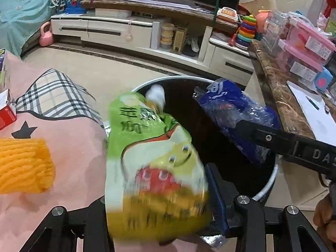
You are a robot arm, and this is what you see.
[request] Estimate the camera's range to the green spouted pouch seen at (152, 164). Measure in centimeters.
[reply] about 8.8 centimeters
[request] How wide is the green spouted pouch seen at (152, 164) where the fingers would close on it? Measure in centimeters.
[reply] about 5.2 centimeters
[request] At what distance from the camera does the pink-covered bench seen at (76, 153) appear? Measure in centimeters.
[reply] about 16.7 centimeters
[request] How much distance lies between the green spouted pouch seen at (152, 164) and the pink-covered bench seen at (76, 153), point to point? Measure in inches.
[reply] about 4.9 inches
